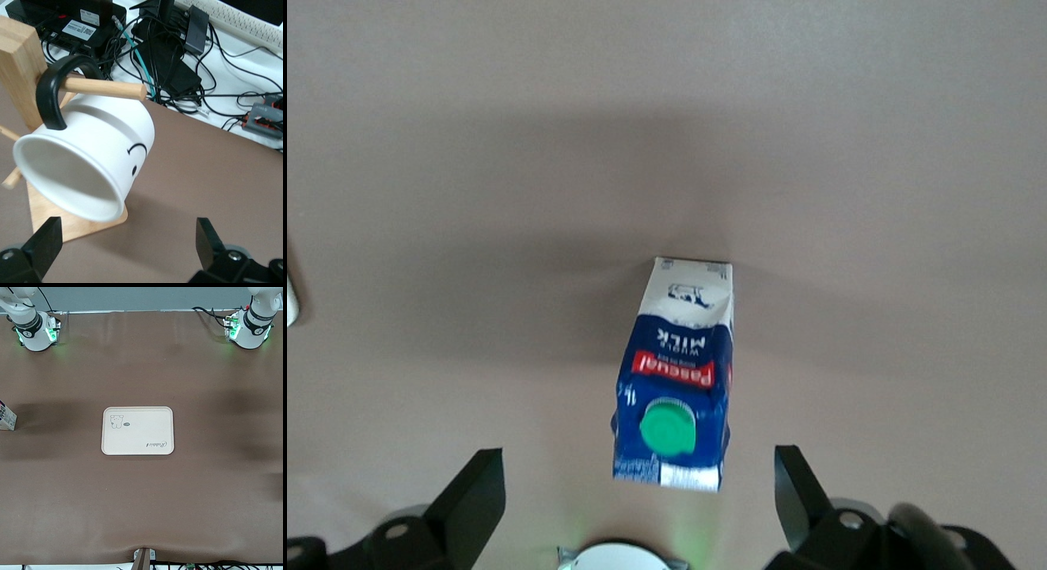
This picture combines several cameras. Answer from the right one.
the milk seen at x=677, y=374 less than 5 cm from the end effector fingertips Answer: Nope.
